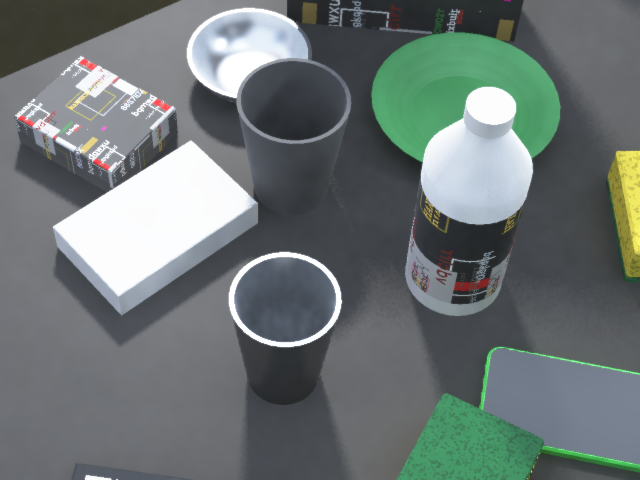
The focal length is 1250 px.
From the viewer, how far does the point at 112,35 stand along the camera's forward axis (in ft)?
3.340

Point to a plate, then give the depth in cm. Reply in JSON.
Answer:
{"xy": [444, 82], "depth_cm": 99.6}

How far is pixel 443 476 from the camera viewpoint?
756mm

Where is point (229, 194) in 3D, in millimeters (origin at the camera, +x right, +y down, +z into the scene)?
(-65, -33, 895)

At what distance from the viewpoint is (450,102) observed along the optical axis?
0.984 m

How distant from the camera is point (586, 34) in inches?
40.93

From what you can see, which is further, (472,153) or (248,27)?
(248,27)

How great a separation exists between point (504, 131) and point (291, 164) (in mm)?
171

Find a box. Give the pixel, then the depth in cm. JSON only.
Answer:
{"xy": [156, 226], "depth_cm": 87.6}

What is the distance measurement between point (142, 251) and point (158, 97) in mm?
168

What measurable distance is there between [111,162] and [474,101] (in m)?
0.289

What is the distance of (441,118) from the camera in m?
0.974

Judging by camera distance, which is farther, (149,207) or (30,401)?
(149,207)

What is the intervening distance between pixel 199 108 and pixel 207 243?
5.65 inches

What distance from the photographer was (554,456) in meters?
0.812

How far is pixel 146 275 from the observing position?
0.851 metres

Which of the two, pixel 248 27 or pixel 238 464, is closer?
pixel 238 464

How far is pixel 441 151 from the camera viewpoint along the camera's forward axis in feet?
2.545

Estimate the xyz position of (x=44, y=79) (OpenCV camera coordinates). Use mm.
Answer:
(-218, -127, 987)
